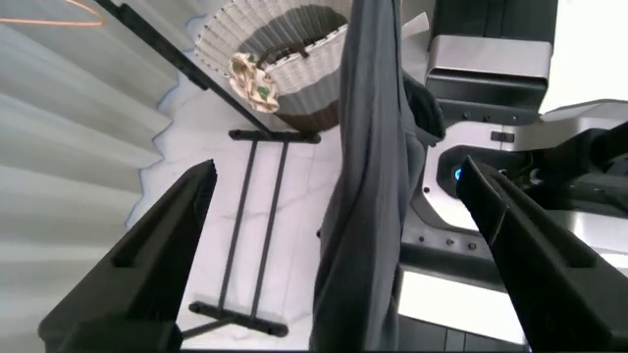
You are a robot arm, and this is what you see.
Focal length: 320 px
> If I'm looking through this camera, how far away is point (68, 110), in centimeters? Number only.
108.5
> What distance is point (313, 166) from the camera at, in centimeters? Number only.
123.0
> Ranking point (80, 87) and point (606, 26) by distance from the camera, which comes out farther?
point (80, 87)
